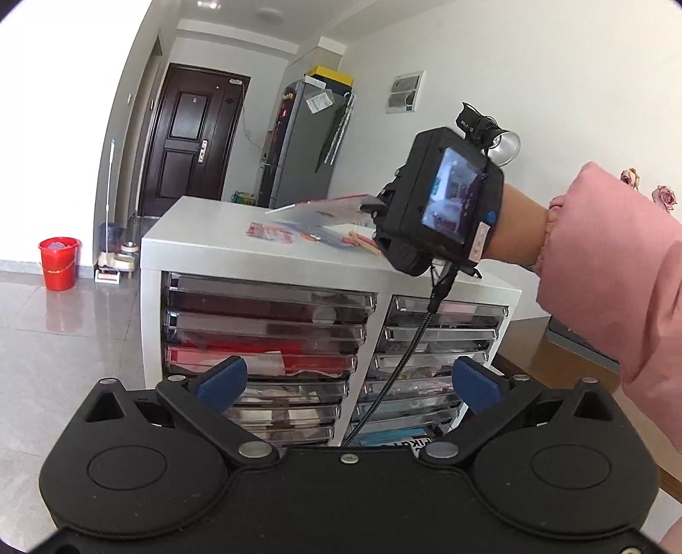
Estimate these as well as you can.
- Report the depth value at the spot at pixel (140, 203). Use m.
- 3.40 meters
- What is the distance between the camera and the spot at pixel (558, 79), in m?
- 1.03 meters
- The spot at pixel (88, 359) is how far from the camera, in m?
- 1.08 meters
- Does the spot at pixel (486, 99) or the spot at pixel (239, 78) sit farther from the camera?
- The spot at pixel (239, 78)
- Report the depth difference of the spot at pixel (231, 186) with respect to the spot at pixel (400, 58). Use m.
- 1.83 meters
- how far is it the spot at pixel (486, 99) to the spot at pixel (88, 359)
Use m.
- 2.42 meters
